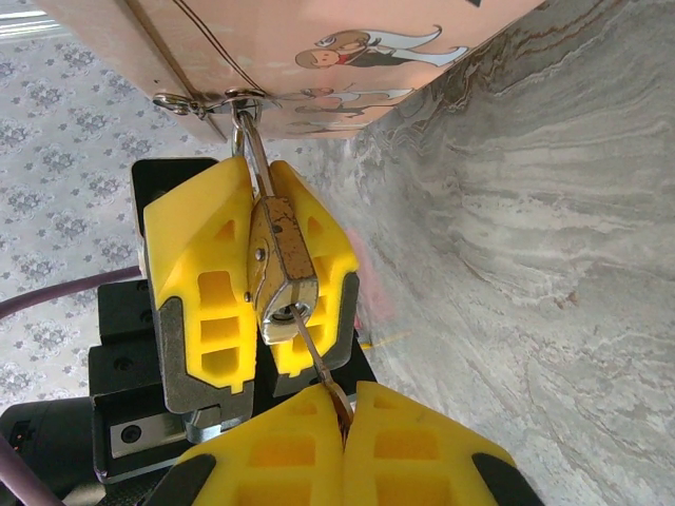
the spot at pixel (387, 288) depth estimate: 36.2 cm.
the slim grey key at (316, 364)-the spot at pixel (612, 473) closer to camera: The slim grey key at (316, 364).
3D distance between the spot at pixel (531, 160) and the slim grey key at (316, 364): 9.6 cm.
